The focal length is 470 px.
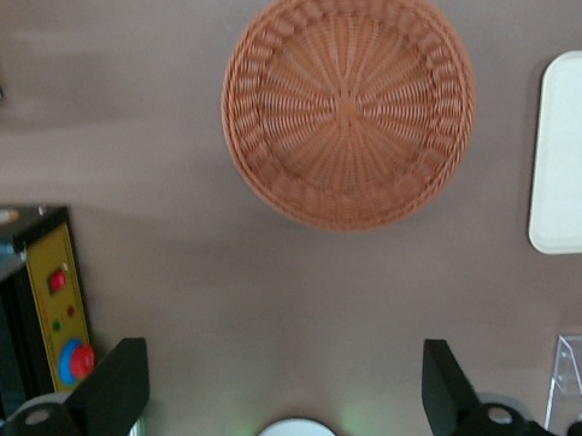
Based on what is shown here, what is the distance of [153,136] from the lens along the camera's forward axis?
61.6 centimetres

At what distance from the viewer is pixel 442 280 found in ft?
2.150

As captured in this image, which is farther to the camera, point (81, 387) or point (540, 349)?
point (540, 349)

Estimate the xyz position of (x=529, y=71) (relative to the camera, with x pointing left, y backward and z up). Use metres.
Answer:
(-0.295, -0.550, 0.181)

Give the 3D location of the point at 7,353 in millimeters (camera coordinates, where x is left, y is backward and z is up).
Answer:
(329, -574, -157)

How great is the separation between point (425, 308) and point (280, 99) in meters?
0.363

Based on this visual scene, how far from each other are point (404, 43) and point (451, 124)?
111mm

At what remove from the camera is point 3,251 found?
0.540 m

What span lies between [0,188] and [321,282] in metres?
0.455

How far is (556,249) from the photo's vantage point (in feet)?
2.044

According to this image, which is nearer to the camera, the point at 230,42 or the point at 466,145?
the point at 466,145

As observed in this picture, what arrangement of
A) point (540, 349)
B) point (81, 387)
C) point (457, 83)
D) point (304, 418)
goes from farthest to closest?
point (304, 418)
point (540, 349)
point (457, 83)
point (81, 387)

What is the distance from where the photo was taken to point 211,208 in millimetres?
644

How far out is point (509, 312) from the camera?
0.666 m

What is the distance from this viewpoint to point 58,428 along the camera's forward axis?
10.7 centimetres

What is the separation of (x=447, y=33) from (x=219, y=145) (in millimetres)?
309

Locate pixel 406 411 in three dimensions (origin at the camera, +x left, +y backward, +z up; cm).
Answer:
(-18.3, -73.8, -30.5)

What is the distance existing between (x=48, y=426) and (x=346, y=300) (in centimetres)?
59.1

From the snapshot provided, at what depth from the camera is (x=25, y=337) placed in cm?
57.6

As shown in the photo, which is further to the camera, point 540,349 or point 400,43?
point 540,349

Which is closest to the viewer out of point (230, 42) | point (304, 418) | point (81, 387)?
point (81, 387)

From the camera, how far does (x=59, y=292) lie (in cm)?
63.4

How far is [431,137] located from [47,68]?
1.601 ft
